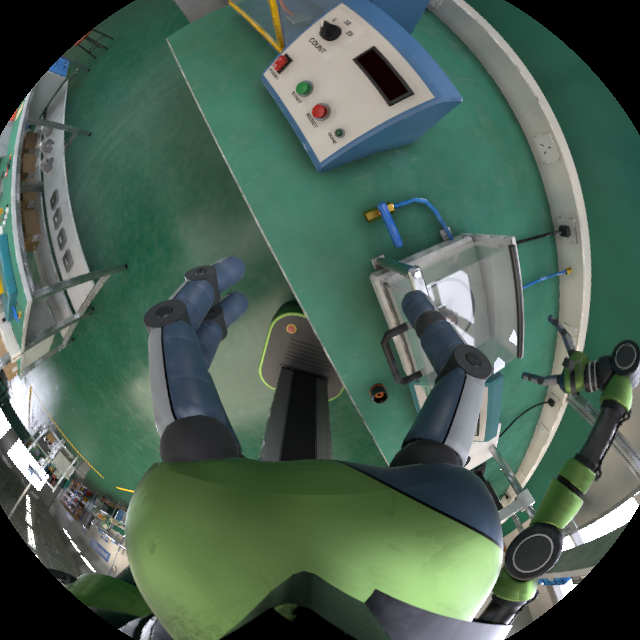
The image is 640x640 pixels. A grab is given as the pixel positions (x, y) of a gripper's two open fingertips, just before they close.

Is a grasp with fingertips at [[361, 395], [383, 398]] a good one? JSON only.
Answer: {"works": false, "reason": "misses"}

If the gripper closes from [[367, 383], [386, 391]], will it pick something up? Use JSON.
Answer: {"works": true}

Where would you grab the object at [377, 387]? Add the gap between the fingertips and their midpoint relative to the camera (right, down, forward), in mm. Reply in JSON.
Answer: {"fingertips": [[365, 384], [388, 390]], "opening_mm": 59, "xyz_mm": [121, 143, 446]}

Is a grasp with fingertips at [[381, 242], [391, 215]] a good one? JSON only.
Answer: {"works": false, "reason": "slips"}

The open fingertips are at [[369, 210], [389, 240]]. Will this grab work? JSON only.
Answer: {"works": false, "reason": "finger_hits_object"}

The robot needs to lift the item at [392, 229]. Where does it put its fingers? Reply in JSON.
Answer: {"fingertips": [[370, 231], [397, 216]]}

